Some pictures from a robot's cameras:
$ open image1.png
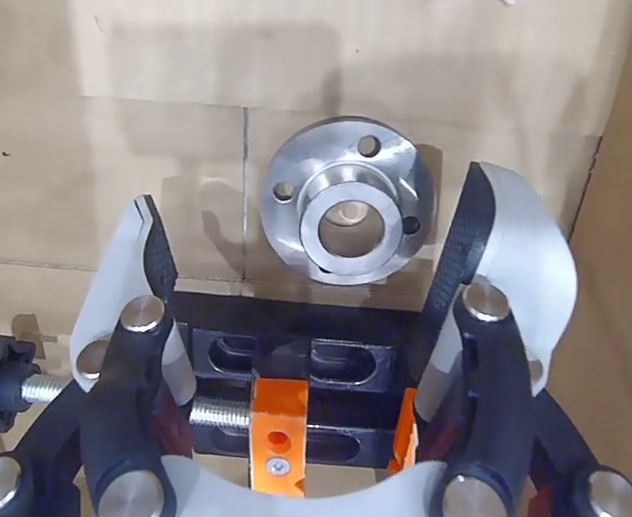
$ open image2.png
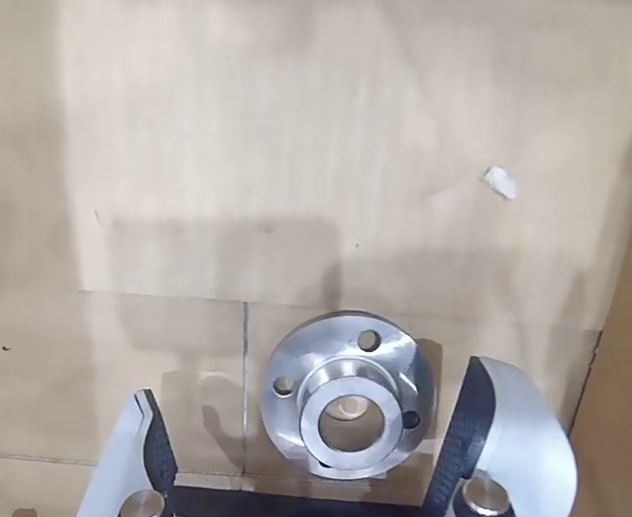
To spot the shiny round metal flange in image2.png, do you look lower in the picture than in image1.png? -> Yes
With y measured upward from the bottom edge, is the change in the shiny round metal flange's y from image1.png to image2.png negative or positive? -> Negative
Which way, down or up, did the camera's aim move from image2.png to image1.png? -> Down
